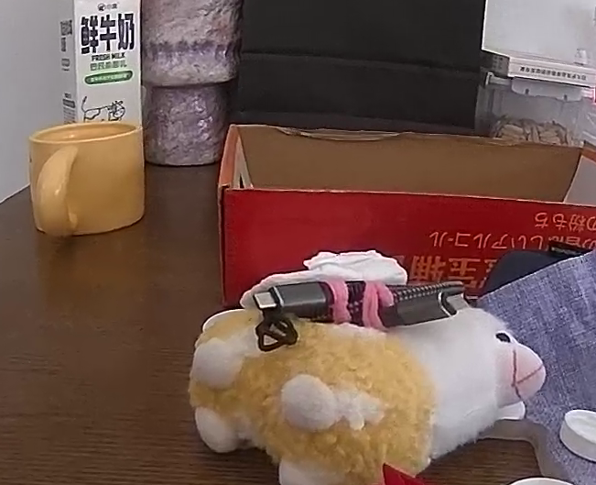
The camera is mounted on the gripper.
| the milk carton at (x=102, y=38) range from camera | 67.5 cm |
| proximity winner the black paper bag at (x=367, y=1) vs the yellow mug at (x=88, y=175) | the yellow mug |
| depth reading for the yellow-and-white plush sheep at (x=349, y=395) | 21.4 cm |
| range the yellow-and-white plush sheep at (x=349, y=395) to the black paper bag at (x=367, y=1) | 58.1 cm |
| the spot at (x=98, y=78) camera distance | 68.7 cm |
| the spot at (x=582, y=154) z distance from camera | 61.3 cm |
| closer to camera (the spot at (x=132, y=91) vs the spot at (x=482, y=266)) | the spot at (x=482, y=266) |
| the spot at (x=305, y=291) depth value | 26.2 cm |
